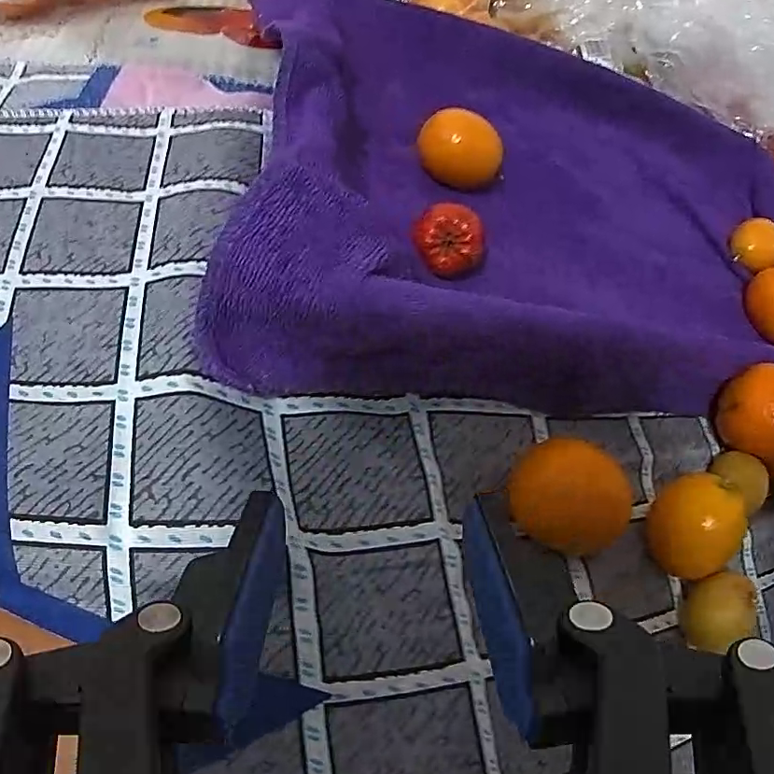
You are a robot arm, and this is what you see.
Operator: Looking at this photo, is the purple towel near (640, 230) or the small orange fruit near (457, 146) farther from where the picture was taken?
Robot: The purple towel.
Operator: How wide does the hand have to open to take the small red tomato near (447, 234)? No need to be exact.
Robot: 23 millimeters.
Operator: Tell me how far into the scene the small red tomato near (447, 234) sits, measured from the camera. No need to be exact.
Robot: 182 millimeters.
